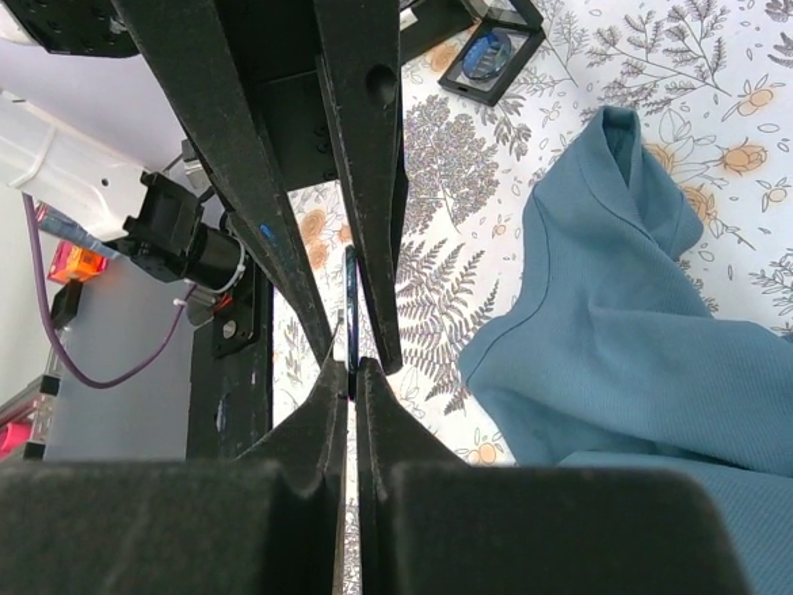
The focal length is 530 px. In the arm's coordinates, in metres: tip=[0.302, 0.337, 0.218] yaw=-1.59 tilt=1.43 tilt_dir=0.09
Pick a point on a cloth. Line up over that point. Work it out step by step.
Cloth: pixel (610, 361)
Spot straight below the gripper: (595, 480)
Gap right in the picture: about 0.030 m
Gap up in the picture: about 0.050 m
Picture right, in the arm's axes = (cos(yaw), sin(yaw)) = (cos(-1.59), sin(-1.59)) = (-0.019, -1.000)
Picture up, in the arm's axes = (-sin(yaw), cos(yaw)) = (1.000, -0.019)
Move = gap right * picture right + gap up * picture up = 0.030 * (-0.019, -1.000) + 0.050 * (1.000, -0.019) = (0.049, -0.031) m
Target = tip + move = (0.302, 0.337) + (0.049, -0.031) = (0.351, 0.306) m
Length of the move = sqrt(0.049^2 + (-0.031)^2) = 0.058 m
Lined up before the move (within 0.02 m)? 0.058 >= 0.02, so no
